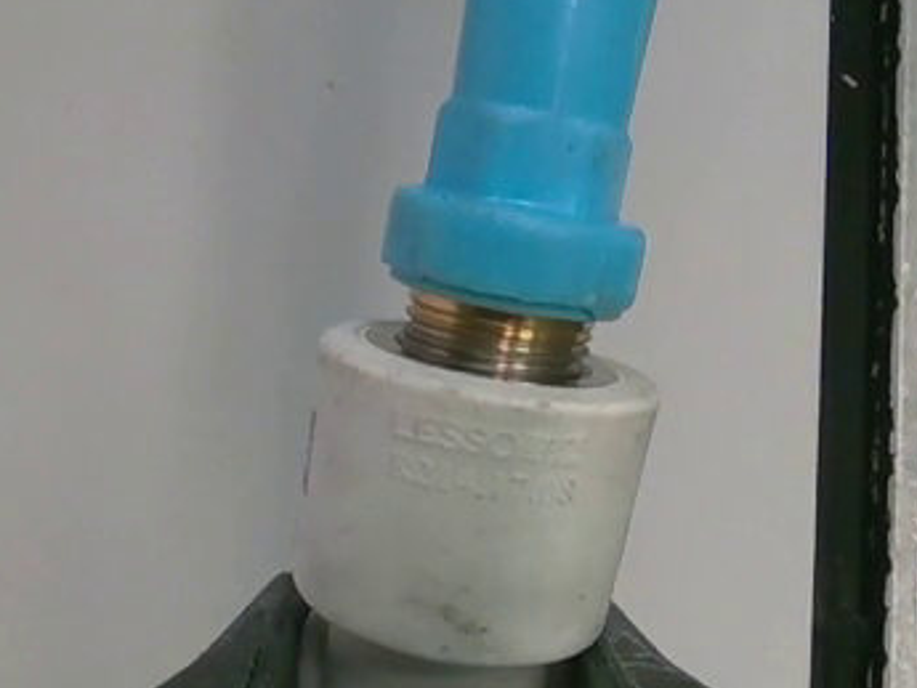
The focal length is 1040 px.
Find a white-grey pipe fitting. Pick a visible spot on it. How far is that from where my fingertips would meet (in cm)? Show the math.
Where the fingertips would meet: pixel (436, 606), depth ~ 14.9 cm
White-grey pipe fitting: pixel (485, 500), depth ~ 10.1 cm
Ahead = object depth - fingertip depth = 10.1 - 14.9 = -4.8 cm
Right of the fingertips ~ 0.5 cm
Down from the fingertips ~ -1.6 cm
Distance = sqrt(ahead**2 + right**2 + down**2) = sqrt((-4.8)**2 + 0.5**2 + (-1.6)**2) = 5.1 cm
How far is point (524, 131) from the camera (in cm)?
9.9
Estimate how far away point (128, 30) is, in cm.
41.1
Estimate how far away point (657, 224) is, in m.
0.348
